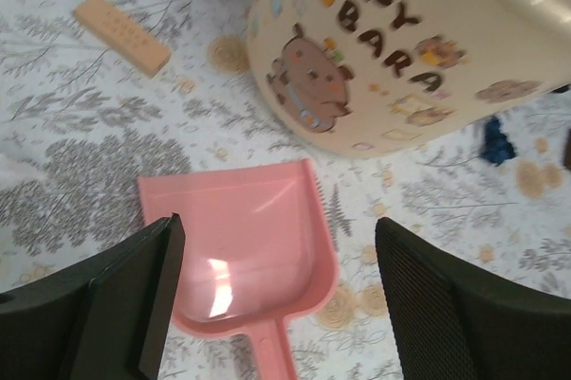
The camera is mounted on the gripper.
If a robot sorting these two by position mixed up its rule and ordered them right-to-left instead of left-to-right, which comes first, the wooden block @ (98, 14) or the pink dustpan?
the pink dustpan

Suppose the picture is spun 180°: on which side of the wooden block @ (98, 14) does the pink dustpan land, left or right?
left

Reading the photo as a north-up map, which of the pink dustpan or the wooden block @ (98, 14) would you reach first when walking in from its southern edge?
the pink dustpan

